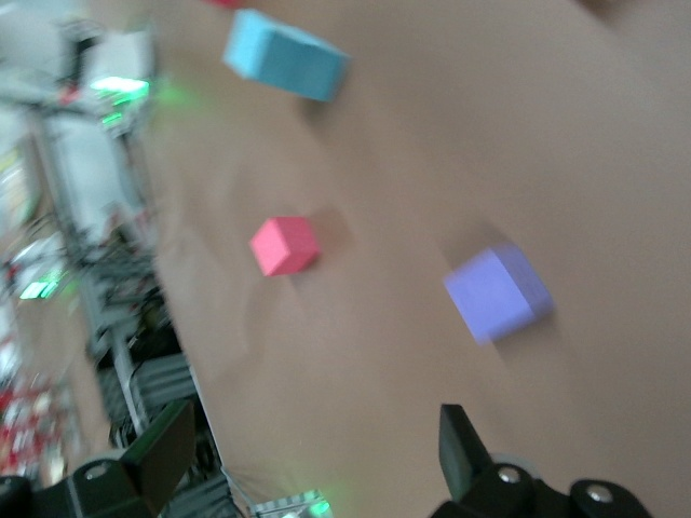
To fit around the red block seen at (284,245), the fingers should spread 84 millimeters.
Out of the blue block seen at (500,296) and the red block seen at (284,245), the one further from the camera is the red block.
